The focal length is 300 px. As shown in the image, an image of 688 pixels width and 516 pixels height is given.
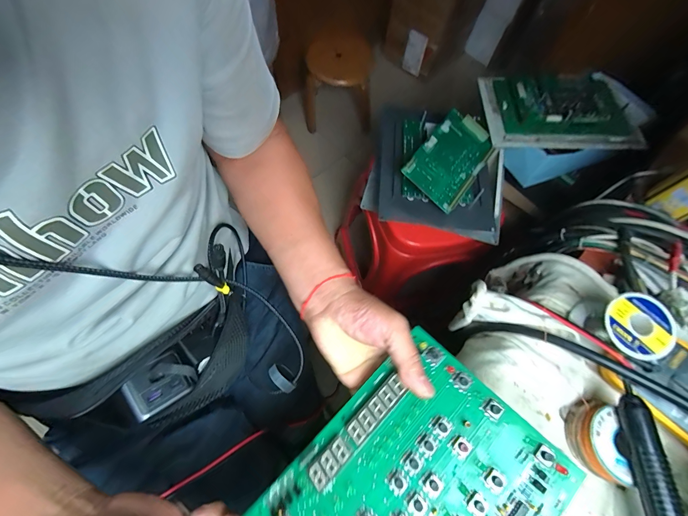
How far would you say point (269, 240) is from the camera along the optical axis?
320mm

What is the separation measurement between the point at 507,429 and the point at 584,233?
0.36 meters

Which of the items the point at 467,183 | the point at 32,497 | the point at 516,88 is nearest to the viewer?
the point at 32,497

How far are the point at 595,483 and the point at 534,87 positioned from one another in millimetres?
694

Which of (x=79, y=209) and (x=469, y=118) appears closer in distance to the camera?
(x=79, y=209)

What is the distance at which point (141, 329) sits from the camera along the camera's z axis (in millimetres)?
287

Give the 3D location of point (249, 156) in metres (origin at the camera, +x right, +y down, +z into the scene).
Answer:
(-0.099, -0.106, 0.317)

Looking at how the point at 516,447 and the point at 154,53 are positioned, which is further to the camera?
the point at 516,447

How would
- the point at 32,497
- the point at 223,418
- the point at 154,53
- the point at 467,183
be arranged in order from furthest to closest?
1. the point at 467,183
2. the point at 223,418
3. the point at 32,497
4. the point at 154,53

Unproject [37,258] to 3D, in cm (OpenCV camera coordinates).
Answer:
(-18.5, 0.0, 18.3)

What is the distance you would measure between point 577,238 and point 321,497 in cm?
48.2

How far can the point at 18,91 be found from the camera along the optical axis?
13.7cm

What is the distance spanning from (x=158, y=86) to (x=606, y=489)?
51.5 centimetres

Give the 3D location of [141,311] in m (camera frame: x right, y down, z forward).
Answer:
(-0.182, 0.048, 0.272)

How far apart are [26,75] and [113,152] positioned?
4.9 centimetres

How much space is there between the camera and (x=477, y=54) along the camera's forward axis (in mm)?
1518

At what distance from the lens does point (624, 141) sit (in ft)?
1.99

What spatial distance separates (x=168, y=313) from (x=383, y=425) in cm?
22.9

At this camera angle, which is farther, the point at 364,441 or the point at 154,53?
the point at 364,441

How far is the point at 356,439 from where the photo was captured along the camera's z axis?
247 millimetres

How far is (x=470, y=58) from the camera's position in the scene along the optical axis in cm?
154.0

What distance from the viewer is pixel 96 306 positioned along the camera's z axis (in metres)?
0.25

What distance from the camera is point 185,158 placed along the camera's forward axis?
0.23 m
